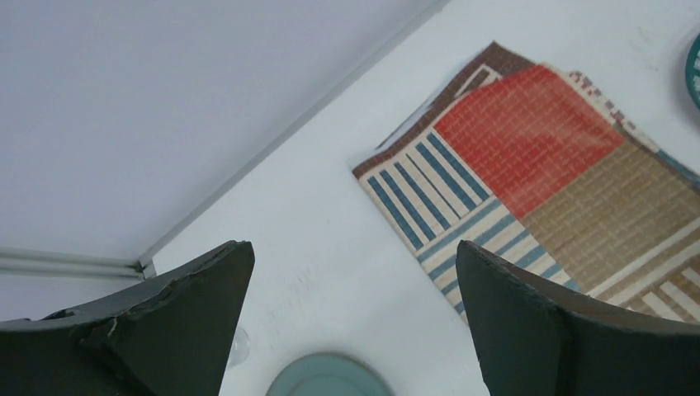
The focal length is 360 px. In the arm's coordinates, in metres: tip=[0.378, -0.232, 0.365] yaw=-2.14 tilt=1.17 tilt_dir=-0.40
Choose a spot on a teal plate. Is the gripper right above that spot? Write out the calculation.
Teal plate: at (324, 374)
Spot straight below the gripper: (454, 279)
Error right in the picture ≈ -0.182 m
Error up in the picture ≈ -0.127 m
Picture right, in the arm's axes = (cos(yaw), sin(yaw)) = (cos(-2.14), sin(-2.14)) = (-0.539, -0.842)
Picture up, in the arm's axes = (-sin(yaw), cos(yaw)) = (0.842, -0.539)
Move = error right × picture right + error up × picture up = -0.182 × (-0.539, -0.842) + (-0.127) × (0.842, -0.539) = (-0.009, 0.222) m
Target = tip + move = (0.378, -0.232) + (-0.009, 0.222) = (0.369, -0.010) m
Length of the move = √((-0.009)² + 0.222²) = 0.222 m
Lined up (within 0.02 m)? 0.222 ≥ 0.02, so no
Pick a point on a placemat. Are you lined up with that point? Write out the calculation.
Placemat: at (526, 173)
Spot straight below the gripper: (454, 279)
Error right in the picture ≈ 0.098 m
Error up in the picture ≈ 0.130 m
Picture right, in the arm's axes = (cos(yaw), sin(yaw)) = (cos(-2.14), sin(-2.14)) = (-0.539, -0.842)
Picture up, in the arm's axes = (-sin(yaw), cos(yaw)) = (0.842, -0.539)
Move = error right × picture right + error up × picture up = 0.098 × (-0.539, -0.842) + 0.130 × (0.842, -0.539) = (0.057, -0.153) m
Target = tip + move = (0.378, -0.232) + (0.057, -0.153) = (0.435, -0.385) m
Length of the move = √(0.057² + (-0.153)²) = 0.163 m
Lined up (within 0.02 m)? 0.163 ≥ 0.02, so no
